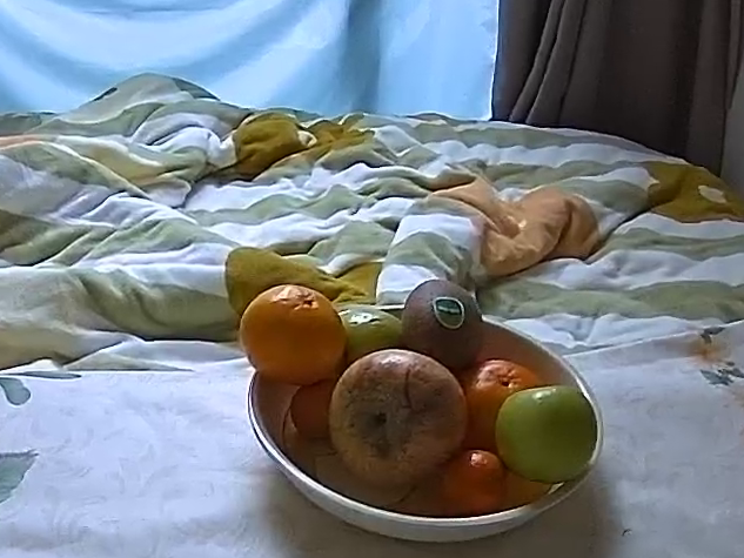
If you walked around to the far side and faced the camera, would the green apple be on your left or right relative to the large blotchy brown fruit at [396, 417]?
left
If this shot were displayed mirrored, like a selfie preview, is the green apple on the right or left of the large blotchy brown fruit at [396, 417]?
left
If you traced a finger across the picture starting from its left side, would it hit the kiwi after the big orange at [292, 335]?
yes
